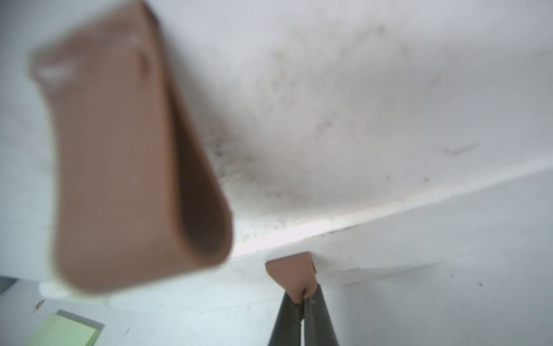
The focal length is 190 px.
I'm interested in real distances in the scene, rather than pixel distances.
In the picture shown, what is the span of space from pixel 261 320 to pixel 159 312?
0.084 meters

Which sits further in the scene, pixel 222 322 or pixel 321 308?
pixel 222 322

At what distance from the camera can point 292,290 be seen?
0.254 feet

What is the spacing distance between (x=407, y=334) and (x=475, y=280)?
48mm

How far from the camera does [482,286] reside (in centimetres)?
10.4

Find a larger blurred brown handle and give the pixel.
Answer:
(119, 168)

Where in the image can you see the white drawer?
[358,104]

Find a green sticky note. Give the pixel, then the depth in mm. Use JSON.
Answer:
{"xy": [66, 331], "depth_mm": 165}

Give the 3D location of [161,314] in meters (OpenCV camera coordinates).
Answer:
(-0.094, 0.097, 0.147)

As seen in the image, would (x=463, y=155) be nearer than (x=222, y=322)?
Yes

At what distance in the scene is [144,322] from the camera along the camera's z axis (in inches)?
5.84

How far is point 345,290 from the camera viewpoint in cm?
12.0

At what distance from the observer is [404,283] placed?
11.4 cm

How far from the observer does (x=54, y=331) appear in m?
0.168

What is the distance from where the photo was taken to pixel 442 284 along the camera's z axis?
0.357 ft

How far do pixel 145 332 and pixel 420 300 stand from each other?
0.617 feet

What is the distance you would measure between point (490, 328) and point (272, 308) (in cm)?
11.4

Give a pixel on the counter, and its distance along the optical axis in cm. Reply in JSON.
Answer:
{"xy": [134, 317], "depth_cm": 15.3}

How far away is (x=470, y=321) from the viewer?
0.318 ft

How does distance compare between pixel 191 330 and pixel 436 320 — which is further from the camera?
pixel 191 330

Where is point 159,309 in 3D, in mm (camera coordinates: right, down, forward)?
(-92, 91, 143)
